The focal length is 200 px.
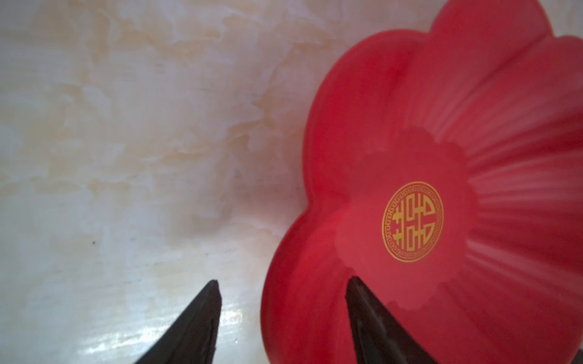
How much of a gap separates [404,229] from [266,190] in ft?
0.37

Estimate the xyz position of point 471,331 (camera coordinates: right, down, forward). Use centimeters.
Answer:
(14.9, 11.8, 16.3)

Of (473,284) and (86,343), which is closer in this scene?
(86,343)

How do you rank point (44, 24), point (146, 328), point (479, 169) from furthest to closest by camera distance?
1. point (479, 169)
2. point (146, 328)
3. point (44, 24)

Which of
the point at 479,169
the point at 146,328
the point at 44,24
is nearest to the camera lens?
the point at 44,24

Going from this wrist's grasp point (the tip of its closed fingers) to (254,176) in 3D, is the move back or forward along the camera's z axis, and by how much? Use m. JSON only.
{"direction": "forward", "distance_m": 0.032}

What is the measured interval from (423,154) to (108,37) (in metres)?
0.21

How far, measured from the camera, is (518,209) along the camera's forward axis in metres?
0.16

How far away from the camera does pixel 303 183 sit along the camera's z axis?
135 millimetres

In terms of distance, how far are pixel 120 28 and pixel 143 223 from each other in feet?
0.31

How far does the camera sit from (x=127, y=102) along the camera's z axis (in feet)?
0.35

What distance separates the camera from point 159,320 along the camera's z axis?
11.9cm

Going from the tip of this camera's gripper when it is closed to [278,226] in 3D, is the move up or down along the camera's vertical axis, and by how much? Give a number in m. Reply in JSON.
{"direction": "up", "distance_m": 0.018}

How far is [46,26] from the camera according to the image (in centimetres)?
9.5

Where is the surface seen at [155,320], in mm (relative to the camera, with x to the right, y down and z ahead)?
(-75, 80, 119)

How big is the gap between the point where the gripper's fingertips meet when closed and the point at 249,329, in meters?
0.07

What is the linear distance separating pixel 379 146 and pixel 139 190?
15.1 cm

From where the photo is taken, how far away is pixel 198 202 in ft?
0.39

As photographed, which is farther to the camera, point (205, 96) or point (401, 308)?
point (401, 308)

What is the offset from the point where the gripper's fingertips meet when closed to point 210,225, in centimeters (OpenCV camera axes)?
(-4.3, -2.1, 2.8)

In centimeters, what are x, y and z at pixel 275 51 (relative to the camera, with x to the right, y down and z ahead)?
(-0.5, -6.9, 12.3)

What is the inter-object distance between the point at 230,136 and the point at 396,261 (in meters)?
0.15

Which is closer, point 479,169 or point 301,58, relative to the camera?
point 301,58

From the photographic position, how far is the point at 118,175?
108 millimetres

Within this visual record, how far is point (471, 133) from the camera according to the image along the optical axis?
0.15 meters

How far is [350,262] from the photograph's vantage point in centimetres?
14.7

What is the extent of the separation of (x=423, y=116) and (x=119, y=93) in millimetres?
187
